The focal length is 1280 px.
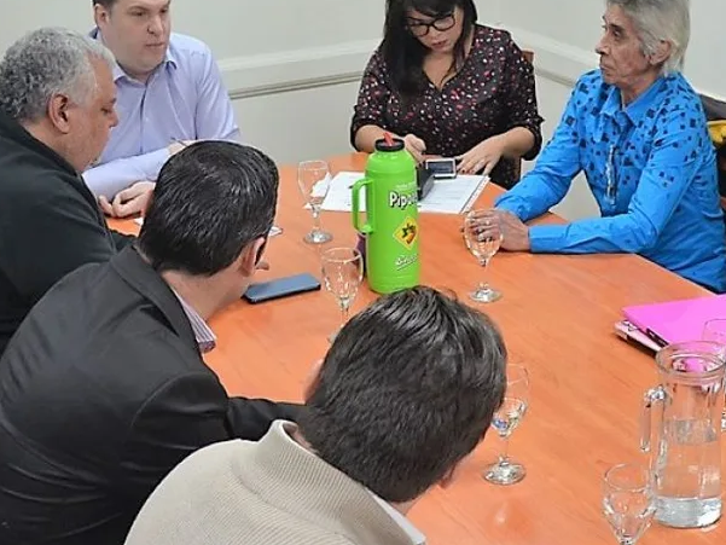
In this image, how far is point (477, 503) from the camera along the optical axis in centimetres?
189

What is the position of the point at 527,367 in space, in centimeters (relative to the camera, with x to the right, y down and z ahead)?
(30, 17, 229)

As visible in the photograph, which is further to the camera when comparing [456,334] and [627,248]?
[627,248]

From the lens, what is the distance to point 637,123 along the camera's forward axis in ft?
10.1

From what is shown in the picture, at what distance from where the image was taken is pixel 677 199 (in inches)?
115

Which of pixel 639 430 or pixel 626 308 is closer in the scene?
pixel 639 430

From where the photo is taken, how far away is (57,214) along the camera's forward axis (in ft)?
7.71

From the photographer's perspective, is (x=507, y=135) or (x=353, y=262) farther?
(x=507, y=135)

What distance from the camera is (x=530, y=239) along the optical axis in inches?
112

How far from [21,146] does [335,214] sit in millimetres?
902

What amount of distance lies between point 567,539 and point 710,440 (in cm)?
28

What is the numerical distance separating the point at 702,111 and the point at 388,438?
6.47ft

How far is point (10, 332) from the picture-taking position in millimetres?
2382

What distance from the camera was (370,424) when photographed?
1.31 metres

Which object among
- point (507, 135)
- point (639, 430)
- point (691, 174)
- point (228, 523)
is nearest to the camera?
point (228, 523)

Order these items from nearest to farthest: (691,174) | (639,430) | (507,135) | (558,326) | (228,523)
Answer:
(228,523)
(639,430)
(558,326)
(691,174)
(507,135)

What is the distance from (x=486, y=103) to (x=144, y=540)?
8.38 feet

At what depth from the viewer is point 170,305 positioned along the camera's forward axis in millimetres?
1900

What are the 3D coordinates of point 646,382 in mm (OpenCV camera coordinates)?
(502, 194, 2236)

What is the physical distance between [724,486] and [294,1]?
10.0ft

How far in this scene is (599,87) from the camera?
322cm

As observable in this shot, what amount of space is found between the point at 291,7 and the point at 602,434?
2.84 m

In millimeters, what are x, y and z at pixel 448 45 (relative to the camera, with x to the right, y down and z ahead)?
(245, -642, 3653)
